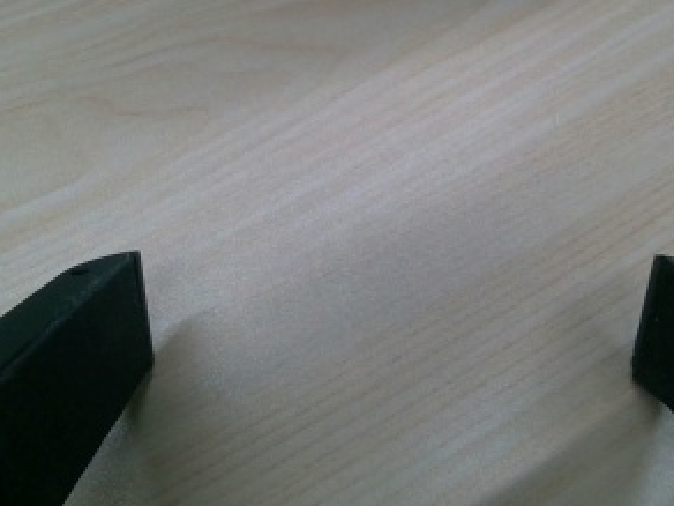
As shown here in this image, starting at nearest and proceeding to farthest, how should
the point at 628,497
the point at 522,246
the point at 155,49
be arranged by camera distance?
1. the point at 628,497
2. the point at 522,246
3. the point at 155,49

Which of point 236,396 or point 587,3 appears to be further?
point 587,3

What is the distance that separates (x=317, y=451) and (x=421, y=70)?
9.7cm

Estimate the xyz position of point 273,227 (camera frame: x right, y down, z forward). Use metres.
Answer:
(-0.014, -0.006, 0.113)

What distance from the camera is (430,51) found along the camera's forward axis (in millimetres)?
134

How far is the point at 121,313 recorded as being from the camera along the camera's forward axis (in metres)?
0.079

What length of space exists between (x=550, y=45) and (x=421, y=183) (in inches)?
2.31

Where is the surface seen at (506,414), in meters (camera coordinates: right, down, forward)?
(0.032, 0.031, 0.094)

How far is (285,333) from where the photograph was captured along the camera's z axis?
0.335 ft

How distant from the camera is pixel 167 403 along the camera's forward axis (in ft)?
0.319

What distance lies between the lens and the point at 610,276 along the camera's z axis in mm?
105

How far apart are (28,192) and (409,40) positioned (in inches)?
4.09

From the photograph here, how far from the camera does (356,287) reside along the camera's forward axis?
0.348ft

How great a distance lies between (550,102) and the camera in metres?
0.126

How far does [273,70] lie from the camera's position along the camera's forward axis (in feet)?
0.435

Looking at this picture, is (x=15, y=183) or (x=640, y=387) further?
(x=15, y=183)

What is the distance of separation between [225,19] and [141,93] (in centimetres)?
3.3

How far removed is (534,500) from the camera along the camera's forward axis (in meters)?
0.088

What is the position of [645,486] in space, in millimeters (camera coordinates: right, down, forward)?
(55, 42, 88)

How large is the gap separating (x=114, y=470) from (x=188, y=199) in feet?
0.189

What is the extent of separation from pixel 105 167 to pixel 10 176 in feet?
0.074

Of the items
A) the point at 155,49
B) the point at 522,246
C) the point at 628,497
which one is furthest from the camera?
the point at 155,49
